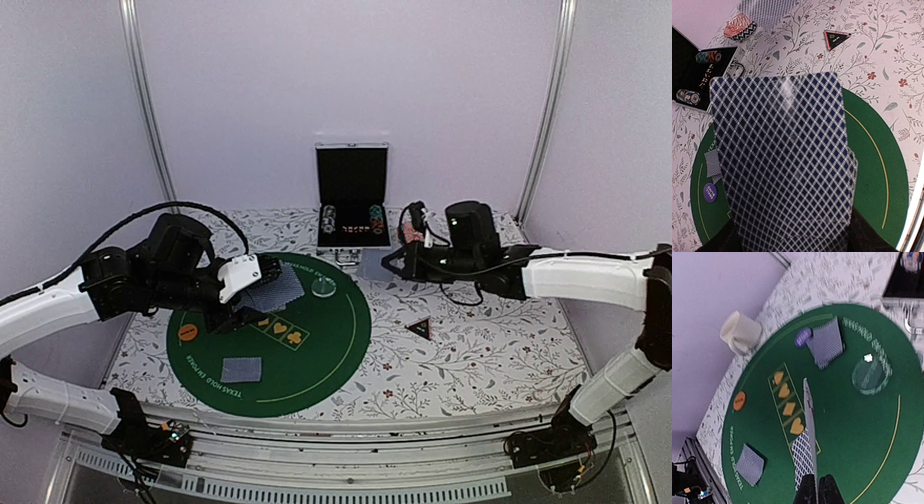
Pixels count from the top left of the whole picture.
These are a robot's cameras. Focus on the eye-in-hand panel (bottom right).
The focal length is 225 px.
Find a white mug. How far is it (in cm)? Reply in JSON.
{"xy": [740, 332], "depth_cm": 58.2}
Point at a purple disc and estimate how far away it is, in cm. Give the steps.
Position in the image: (802, 336)
Edge pixels: (796, 345), (810, 328)
Span in the image = √((810 - 796)² + (345 - 328)²) = 22 px
Physical span ≈ 4.8 cm
Depth = focal length · physical span / span in the image = 225 · 4.8 / 22 = 49.1 cm
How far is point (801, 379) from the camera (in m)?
0.431
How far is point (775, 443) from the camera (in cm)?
39.7
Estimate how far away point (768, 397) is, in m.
0.472
